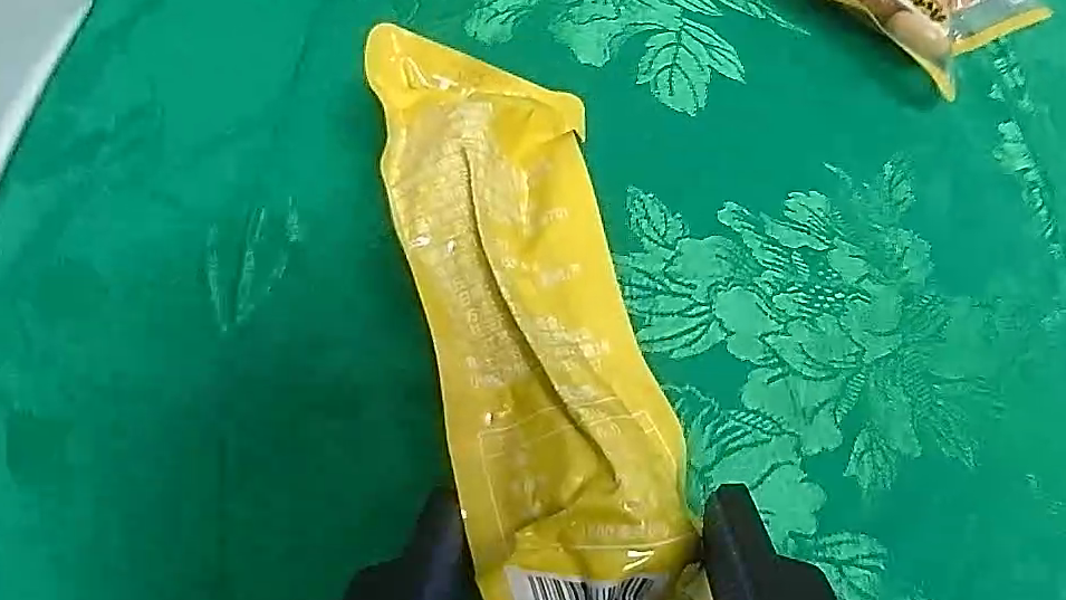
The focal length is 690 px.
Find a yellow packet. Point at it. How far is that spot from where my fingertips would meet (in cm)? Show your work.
Where the fingertips would meet: pixel (582, 513), depth ≈ 13.1 cm
Yellow packet: pixel (559, 421), depth ≈ 12.0 cm
Ahead = object depth - fingertip depth = 12.0 - 13.1 = -1.1 cm
Right of the fingertips ≈ -0.4 cm
Down from the fingertips ≈ -1.9 cm
Total distance = √(ahead² + right² + down²) = √((-1.1)² + (-0.4)² + (-1.9)²) = 2.2 cm
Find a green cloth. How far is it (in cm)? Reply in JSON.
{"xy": [1036, 355], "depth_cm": 16.7}
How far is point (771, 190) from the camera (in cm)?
18.0
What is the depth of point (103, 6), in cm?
19.7
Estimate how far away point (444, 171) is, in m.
0.141
